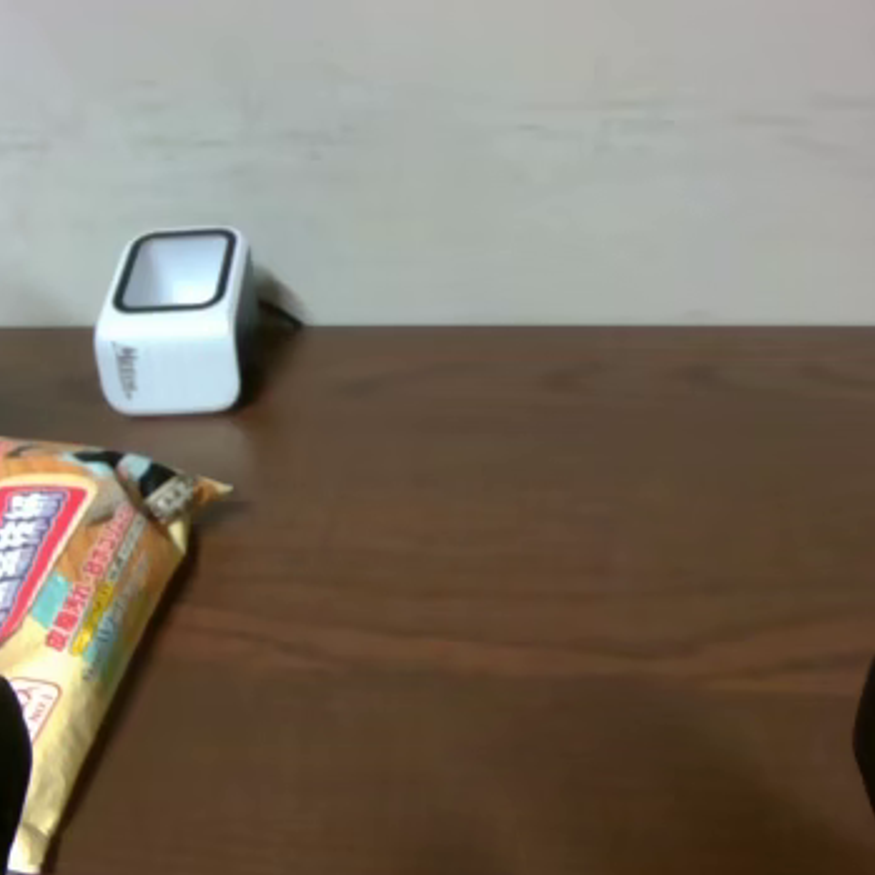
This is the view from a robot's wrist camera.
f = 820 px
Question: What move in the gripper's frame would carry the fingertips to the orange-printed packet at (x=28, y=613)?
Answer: The gripper should go 0.149m left, 0.110m down and 0.176m forward.

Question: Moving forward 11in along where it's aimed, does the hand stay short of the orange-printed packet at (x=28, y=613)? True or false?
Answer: false

